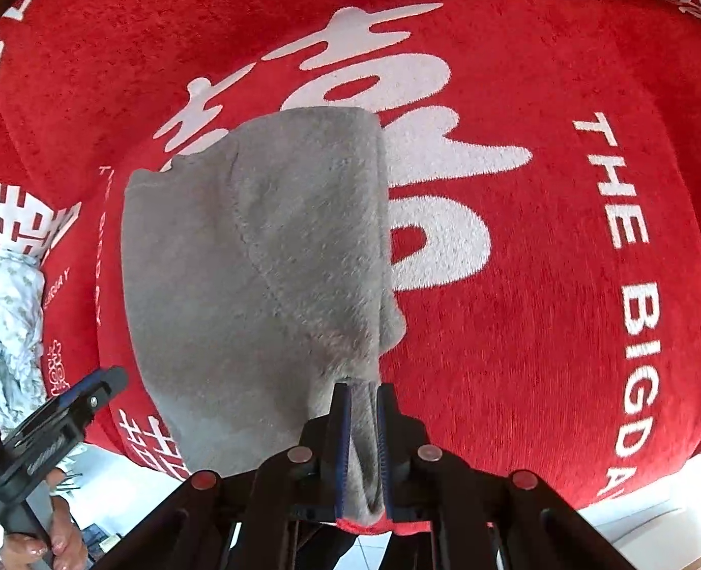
Can you measure the surface at [433, 388] to the surface at [265, 406]? In m, please. Answer in a sentence. It's about 0.105 m.
Quick one: depth of the surface at [422, 295]? In m, please. Answer in a sentence. Its depth is about 0.189 m.
The surface at [433, 388] and the surface at [353, 467]: which one is nearer to the camera? Answer in a sentence. That's the surface at [353, 467].
Could you tell me how far apart the surface at [207, 171] and the surface at [201, 456] really are? In m, please. Tell me briefly. ~0.227 m
Which is farther out, the surface at [265, 406] or the surface at [207, 171]? Answer in a sentence. The surface at [207, 171], it's more distant.
Determine whether the surface at [223, 353] is positioned at a distance of less than 0.1 m from the camera. (Y/N) N
